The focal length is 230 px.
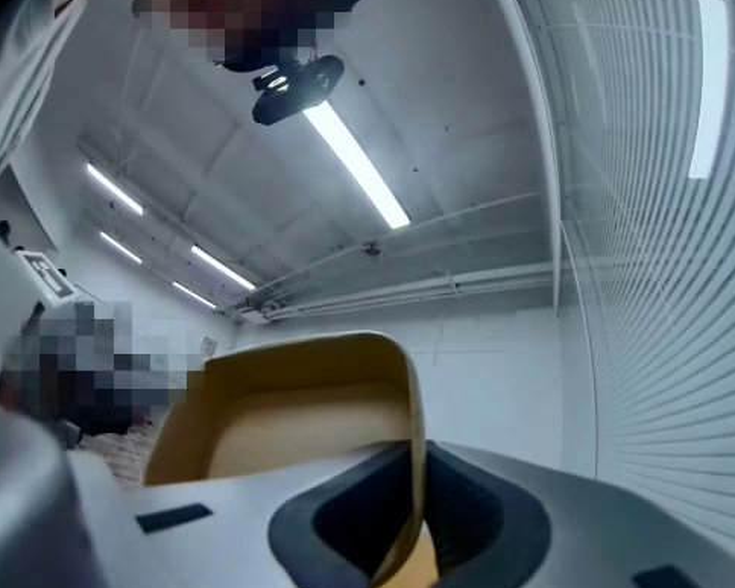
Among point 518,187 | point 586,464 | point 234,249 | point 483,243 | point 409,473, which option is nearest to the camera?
point 409,473

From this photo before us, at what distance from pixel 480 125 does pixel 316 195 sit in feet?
7.141

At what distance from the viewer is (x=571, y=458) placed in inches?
30.20

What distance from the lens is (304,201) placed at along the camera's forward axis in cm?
326.0

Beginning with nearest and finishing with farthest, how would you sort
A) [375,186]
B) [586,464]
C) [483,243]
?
[586,464] < [375,186] < [483,243]

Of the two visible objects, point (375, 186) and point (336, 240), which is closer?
point (375, 186)

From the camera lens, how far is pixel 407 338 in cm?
292.9

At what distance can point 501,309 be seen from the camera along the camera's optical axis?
2.293 m

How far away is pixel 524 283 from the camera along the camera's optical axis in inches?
73.99

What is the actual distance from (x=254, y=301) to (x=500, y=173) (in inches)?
216.07

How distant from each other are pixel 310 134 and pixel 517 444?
3.739 m

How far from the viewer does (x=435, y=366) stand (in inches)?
95.62

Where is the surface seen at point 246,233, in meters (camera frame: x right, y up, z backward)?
(-2.239, 1.145, -4.155)

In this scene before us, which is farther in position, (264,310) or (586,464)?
(264,310)

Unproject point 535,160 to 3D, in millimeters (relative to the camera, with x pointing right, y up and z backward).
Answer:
(1532, 1366, -1731)

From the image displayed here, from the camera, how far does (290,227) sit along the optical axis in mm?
3763

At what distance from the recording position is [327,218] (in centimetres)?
340.4

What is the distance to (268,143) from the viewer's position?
103.35 inches

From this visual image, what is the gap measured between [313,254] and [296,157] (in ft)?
5.809

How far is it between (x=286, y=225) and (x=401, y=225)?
243.3 centimetres

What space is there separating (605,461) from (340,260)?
150.65 inches

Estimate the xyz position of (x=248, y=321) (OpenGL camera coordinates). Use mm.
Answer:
(-3858, -792, -7189)

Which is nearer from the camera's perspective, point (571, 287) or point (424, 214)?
point (571, 287)
